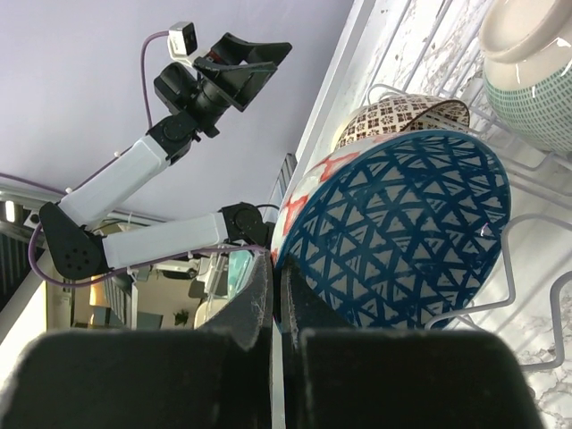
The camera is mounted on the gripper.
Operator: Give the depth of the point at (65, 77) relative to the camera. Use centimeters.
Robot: That's 73.9 cm.
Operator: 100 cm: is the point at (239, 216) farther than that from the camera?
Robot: no
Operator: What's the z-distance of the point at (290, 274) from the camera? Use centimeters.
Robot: That's 11.8 cm.
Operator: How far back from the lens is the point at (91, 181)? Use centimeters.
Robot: 54.8 cm.
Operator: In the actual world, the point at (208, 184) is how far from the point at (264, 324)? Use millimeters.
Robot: Around 883 mm, point to point.
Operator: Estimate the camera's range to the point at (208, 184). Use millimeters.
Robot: About 932 mm.
